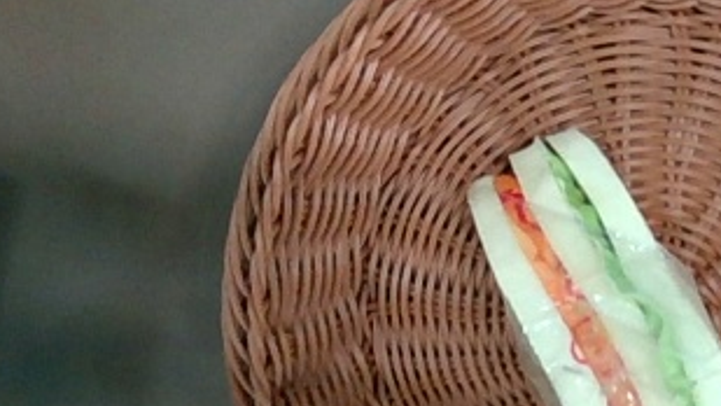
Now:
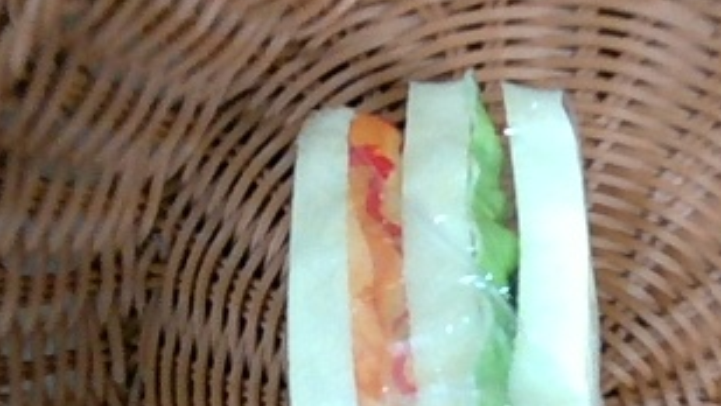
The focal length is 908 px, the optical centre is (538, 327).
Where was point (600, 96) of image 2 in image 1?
[612, 100]
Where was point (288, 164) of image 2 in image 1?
[434, 211]
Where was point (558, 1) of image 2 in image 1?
[566, 51]
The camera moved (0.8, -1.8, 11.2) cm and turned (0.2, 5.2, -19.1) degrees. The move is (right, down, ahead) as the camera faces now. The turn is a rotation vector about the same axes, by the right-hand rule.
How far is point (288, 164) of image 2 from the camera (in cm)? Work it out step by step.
In image 1: (434, 211)
Lens distortion: small
Corrected for the turn = (434, 211) rotated by (-0.2, -5.2, 19.1) degrees = (395, 171)
Parallax in x = 395 - 288 = 107 px
Pixels from centre = 395 - 538 = -143 px
Depth = (focal length × move right - pixels from centre × move ahead) / parallax = (908 × 0.8 - (-143) × 11.2) / 107 = (726.4 - (-1601.6)) / 107 = 2328 / 107 = 21.8 cm
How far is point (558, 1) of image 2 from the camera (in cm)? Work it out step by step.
In image 1: (566, 51)
Lens distortion: small
Corrected for the turn = (566, 51) rotated by (-0.2, -5.2, 19.1) degrees = (573, 66)
Parallax in y = 66 - 1 = 65 px
Pixels from centre = 66 - 327 = -261 px
Depth = (focal length × move down - pixels from centre × move ahead) / parallax = (908 × (-1.8) - (-261) × 11.2) / 65 = (-1634.4 - (-2923.2)) / 65 = 1288.8 / 65 = 19.8 cm
